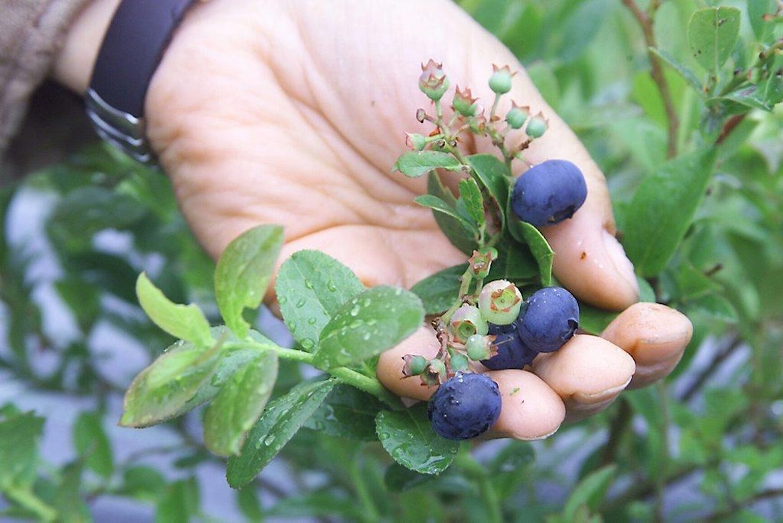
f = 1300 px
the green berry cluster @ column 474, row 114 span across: 0.026 m
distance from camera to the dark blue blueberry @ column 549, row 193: 0.258 m
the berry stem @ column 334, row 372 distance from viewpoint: 0.238 m
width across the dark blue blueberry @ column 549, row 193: 0.016 m
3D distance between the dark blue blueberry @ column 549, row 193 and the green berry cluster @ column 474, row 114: 0.022 m
